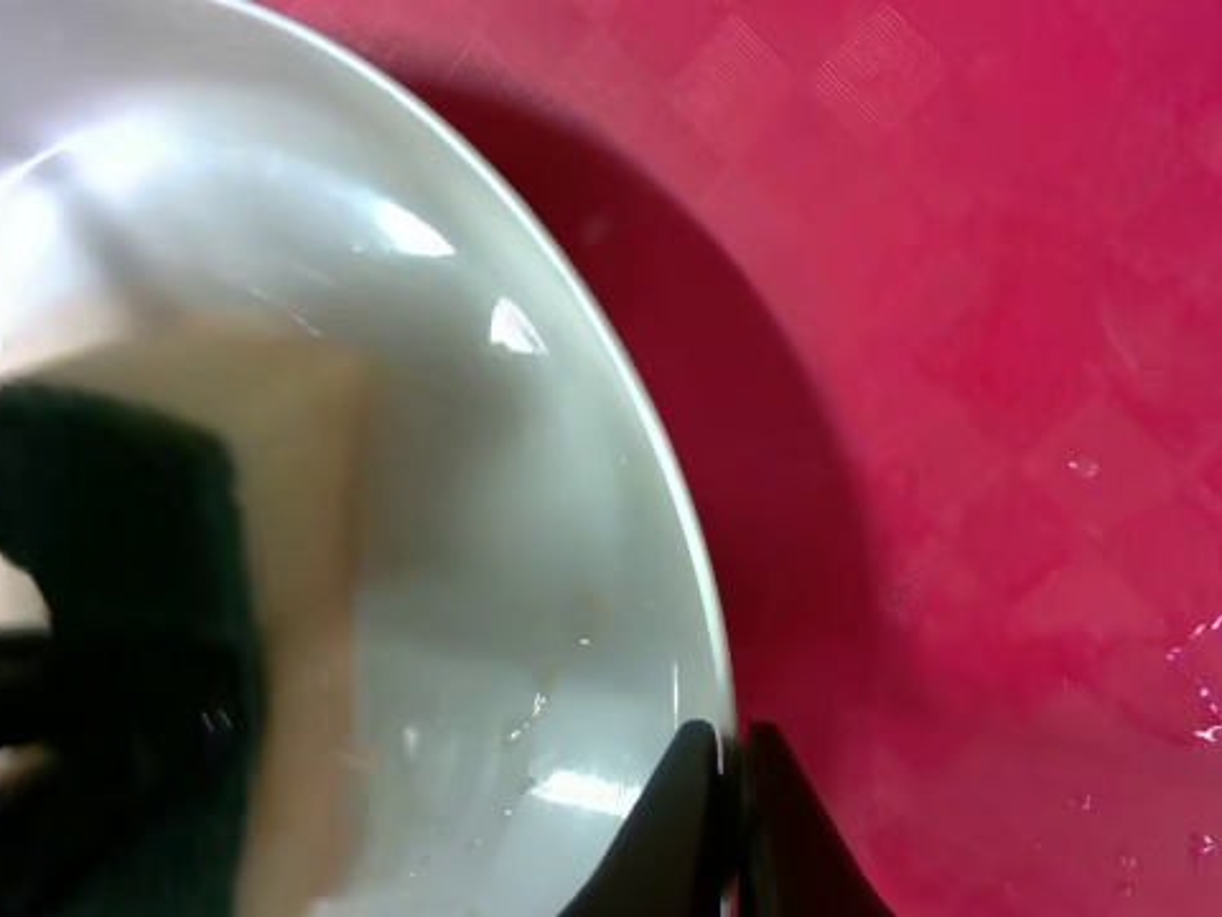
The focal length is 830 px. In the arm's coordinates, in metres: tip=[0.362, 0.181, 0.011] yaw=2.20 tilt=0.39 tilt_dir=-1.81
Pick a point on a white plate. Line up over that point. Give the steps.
White plate: at (184, 166)
Where the gripper would land: (757, 703)
Gap right in the image ≈ -0.085 m
Gap up in the image ≈ 0.072 m
Image right, in the arm's axes = (cos(yaw), sin(yaw)) = (cos(2.20), sin(2.20)) = (-0.589, 0.808)
Image up, in the arm's axes = (-sin(yaw), cos(yaw)) = (-0.808, -0.589)
Move = gap right × image right + gap up × image up = -0.085 × (-0.589, 0.808) + 0.072 × (-0.808, -0.589) = (-0.008, -0.111) m
New position = tip + move = (0.362, 0.181) + (-0.008, -0.111) = (0.354, 0.070) m
Length of the move = √((-0.008)² + (-0.111)²) = 0.111 m
Lined up to begin with (within 0.02 m)? 0.111 ≥ 0.02, so no
